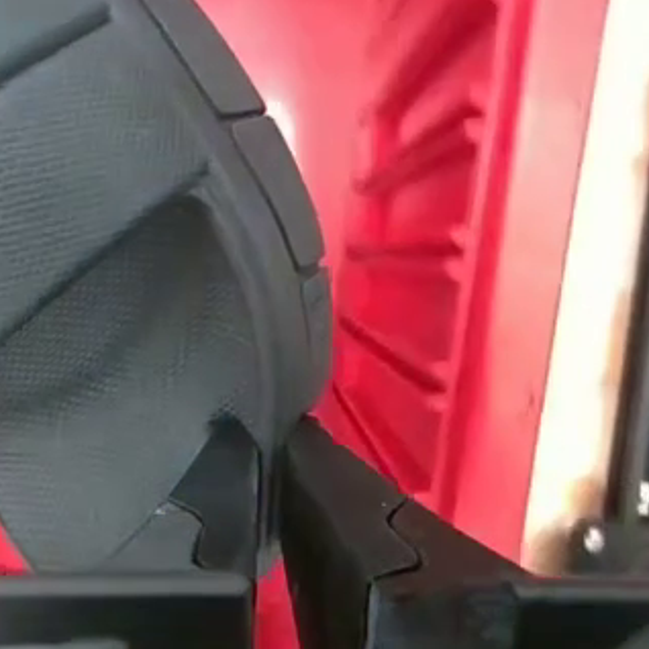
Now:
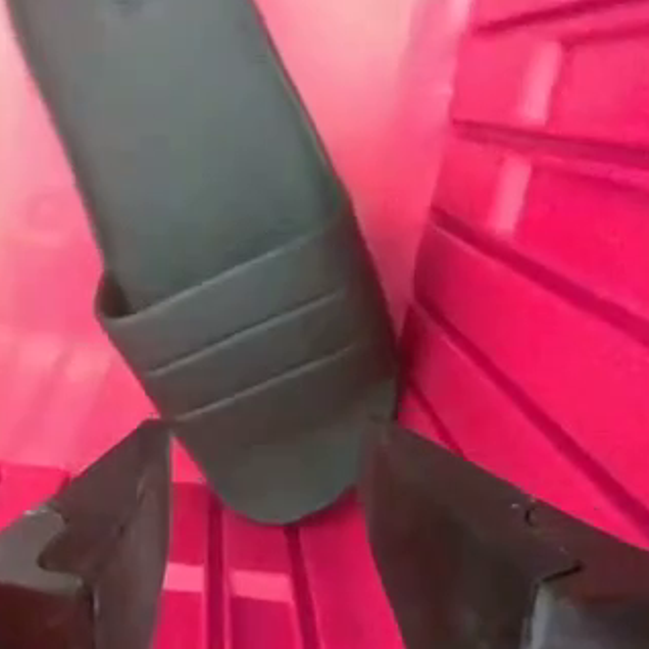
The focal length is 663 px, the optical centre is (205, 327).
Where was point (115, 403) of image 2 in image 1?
hidden
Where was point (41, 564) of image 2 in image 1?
on the gripper
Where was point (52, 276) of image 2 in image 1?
hidden
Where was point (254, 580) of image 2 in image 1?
out of view
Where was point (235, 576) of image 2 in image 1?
out of view
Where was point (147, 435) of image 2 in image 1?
on the gripper
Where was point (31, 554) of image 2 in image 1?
on the gripper
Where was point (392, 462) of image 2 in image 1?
on the gripper
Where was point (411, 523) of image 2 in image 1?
on the gripper
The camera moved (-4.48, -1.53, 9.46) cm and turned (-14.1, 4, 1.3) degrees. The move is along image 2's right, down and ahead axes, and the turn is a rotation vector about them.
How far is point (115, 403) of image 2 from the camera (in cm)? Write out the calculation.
Match in image 1: hidden, so can't triangulate
Depth by eye ≈ 28.0 cm
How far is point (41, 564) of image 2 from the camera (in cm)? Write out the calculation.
Match in image 1: it moves with the camera, so can't triangulate
Depth by eye ≈ 6.0 cm
